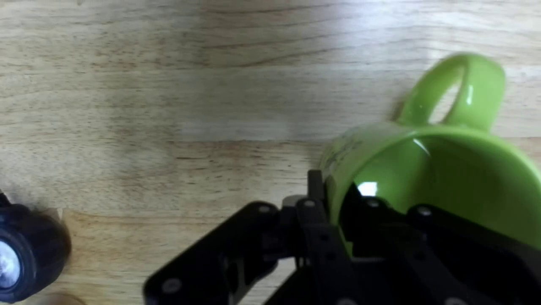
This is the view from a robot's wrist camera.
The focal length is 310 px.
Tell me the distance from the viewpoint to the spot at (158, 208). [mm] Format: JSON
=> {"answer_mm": 234}
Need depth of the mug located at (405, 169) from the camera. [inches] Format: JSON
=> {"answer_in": 8.0}
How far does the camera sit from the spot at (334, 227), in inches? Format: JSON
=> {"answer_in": 4.1}
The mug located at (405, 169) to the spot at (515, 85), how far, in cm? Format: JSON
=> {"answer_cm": 8.5}
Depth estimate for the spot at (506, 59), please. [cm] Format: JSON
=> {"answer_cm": 19.4}
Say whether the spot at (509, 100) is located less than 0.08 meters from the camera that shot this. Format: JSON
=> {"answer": false}
